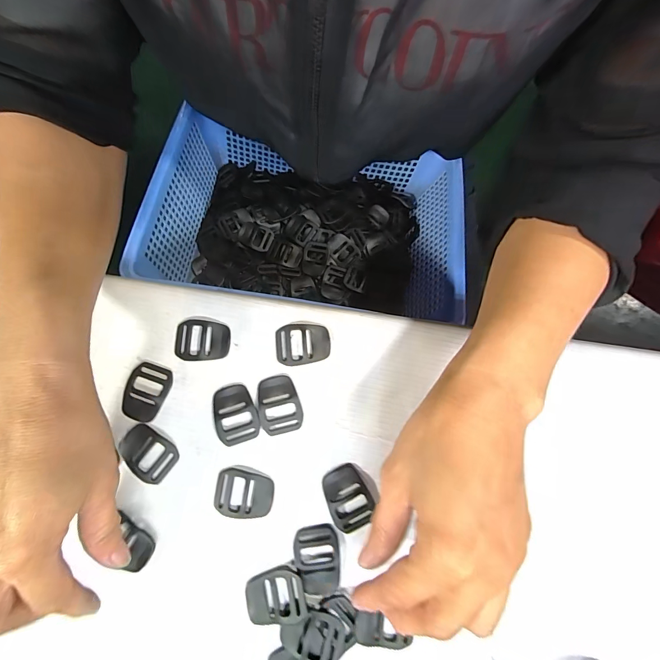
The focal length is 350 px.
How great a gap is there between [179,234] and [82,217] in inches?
6.18

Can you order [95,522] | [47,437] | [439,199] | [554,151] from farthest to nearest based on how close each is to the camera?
1. [439,199]
2. [554,151]
3. [95,522]
4. [47,437]

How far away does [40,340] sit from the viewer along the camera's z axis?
0.533ft

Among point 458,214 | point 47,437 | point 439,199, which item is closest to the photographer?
point 47,437

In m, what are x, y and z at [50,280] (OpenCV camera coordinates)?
(-0.150, -0.027, 0.173)

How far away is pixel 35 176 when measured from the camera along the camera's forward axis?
186 millimetres

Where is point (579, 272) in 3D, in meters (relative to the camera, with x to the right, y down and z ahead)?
(0.135, -0.032, 0.196)

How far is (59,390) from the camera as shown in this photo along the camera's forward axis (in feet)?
0.533

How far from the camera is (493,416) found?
171 millimetres

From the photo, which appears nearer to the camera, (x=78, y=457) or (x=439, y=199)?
(x=78, y=457)

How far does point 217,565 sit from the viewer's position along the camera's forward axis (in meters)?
0.230

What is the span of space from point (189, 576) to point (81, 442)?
12.5 centimetres

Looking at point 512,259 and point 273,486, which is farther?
point 273,486

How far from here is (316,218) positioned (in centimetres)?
39.9

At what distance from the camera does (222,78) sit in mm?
214

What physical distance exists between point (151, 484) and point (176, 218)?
0.251 m

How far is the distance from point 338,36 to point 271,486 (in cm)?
26.9

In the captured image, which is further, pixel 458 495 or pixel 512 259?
pixel 512 259

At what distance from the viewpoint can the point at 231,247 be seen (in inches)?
15.08

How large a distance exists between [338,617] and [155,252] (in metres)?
0.317

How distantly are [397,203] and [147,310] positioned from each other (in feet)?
1.024

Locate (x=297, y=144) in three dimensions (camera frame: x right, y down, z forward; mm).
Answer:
(-28, -157, 280)

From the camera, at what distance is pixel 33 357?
0.160 metres
